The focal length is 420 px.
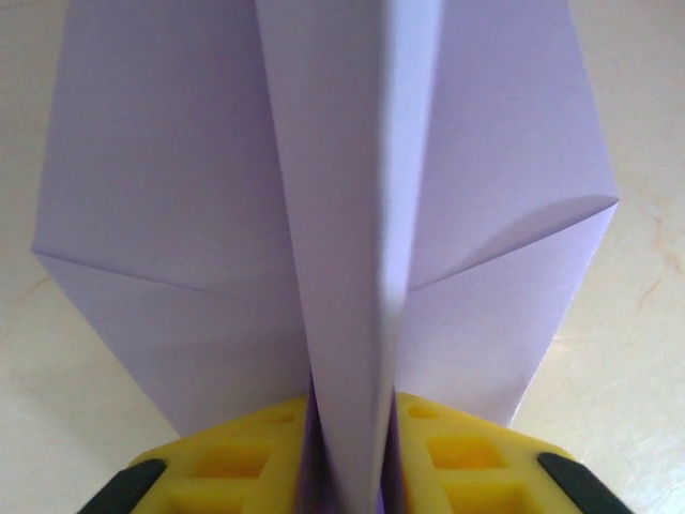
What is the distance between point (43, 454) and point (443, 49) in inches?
4.65

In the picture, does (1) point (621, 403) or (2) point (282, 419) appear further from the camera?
(1) point (621, 403)

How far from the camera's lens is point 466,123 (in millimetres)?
82

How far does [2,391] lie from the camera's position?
0.09 metres

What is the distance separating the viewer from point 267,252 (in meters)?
0.09

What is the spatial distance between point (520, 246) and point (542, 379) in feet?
0.10

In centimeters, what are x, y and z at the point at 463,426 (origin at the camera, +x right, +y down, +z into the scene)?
(2.1, 3.0, 7.3)

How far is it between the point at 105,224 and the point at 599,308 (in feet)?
0.34

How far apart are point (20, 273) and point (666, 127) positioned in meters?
0.13

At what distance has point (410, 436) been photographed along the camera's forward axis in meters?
0.07

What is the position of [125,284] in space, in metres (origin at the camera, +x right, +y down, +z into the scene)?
(-0.043, 0.006, 0.084)

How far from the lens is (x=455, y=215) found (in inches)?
3.34

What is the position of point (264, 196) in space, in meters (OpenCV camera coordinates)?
(-0.015, -0.012, 0.083)

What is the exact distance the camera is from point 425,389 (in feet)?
0.31

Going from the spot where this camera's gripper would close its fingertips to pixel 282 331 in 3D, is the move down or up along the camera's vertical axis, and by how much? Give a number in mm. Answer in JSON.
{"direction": "up", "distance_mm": 19}

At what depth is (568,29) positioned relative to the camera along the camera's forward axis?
0.08 meters

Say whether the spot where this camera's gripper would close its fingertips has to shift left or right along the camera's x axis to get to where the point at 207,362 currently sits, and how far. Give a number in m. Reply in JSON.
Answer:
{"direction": "left", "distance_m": 0.030}

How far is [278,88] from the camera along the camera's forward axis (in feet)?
0.26

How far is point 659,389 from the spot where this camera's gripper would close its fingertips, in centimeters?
7.3

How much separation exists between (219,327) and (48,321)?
1.36 inches

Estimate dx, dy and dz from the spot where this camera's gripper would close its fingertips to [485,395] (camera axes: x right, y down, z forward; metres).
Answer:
(0.031, -0.003, 0.001)

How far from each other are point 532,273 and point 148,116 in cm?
8.2

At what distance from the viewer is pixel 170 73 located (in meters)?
0.08
